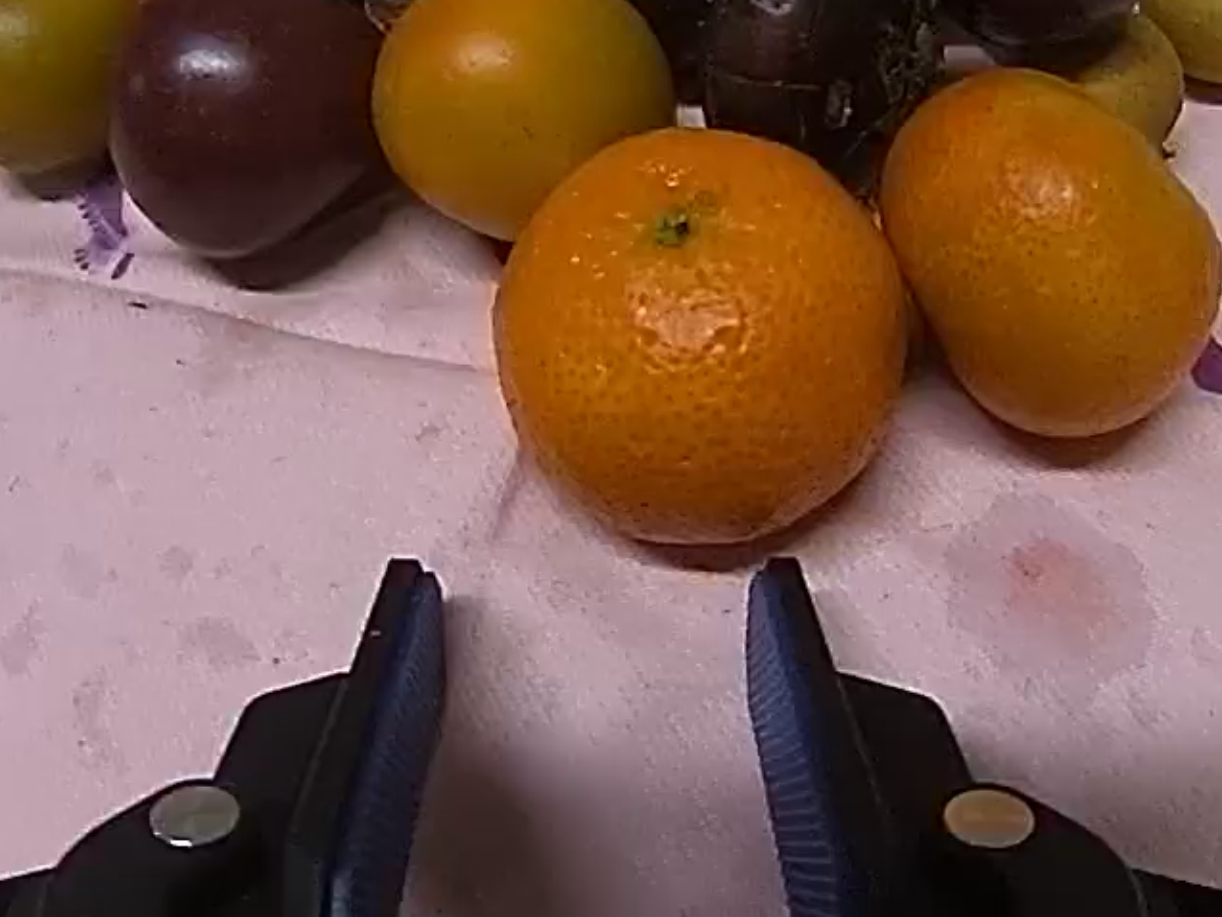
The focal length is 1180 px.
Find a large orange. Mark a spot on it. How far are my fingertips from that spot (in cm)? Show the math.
Where the fingertips would meet: at (611, 623), depth ≈ 12.9 cm
Large orange: at (695, 319), depth ≈ 11.5 cm
Forward = object depth − fingertip depth = 11.5 − 12.9 = -1.4 cm
Right of the fingertips ≈ 0.8 cm
Down from the fingertips ≈ -3.4 cm
Distance = √(forward² + right² + down²) = √((-1.4)² + 0.8² + (-3.4)²) = 3.8 cm
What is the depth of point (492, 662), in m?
0.128
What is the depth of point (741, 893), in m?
0.110
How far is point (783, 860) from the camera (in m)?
0.101
